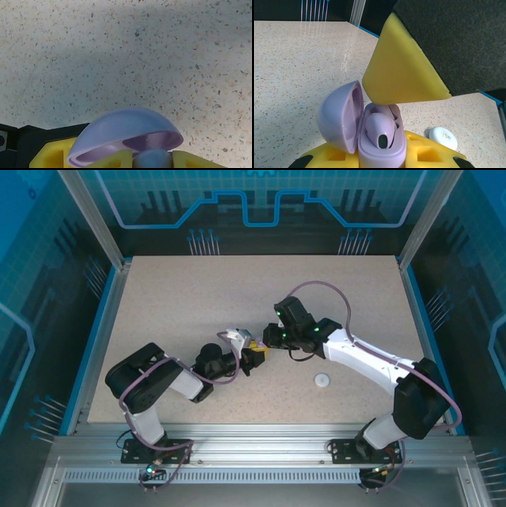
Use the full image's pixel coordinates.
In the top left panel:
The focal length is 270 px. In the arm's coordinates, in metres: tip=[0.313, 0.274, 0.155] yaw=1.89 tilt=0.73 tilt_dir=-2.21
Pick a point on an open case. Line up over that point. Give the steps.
Open case: at (125, 132)
Spot straight below the gripper: (232, 126)
Error right in the image ≈ -0.010 m
Error up in the image ≈ 0.011 m (measured in the arm's xy plane; from this camera angle, the point appears below the landing spot)
Image right, in the arm's axes = (cos(yaw), sin(yaw)) = (cos(1.89), sin(1.89)) = (-0.314, 0.949)
Image up, in the arm's axes = (-sin(yaw), cos(yaw)) = (-0.949, -0.314)
Move = error right · image right + error up · image up = -0.010 · (-0.314, 0.949) + 0.011 · (-0.949, -0.314) = (-0.007, -0.013) m
Target = tip + move = (0.313, 0.274) + (-0.007, -0.013) = (0.306, 0.261) m
Distance to move = √((-0.007)² + (-0.013)²) = 0.015 m
Already lined up (within 0.02 m)? 0.015 < 0.02, so yes
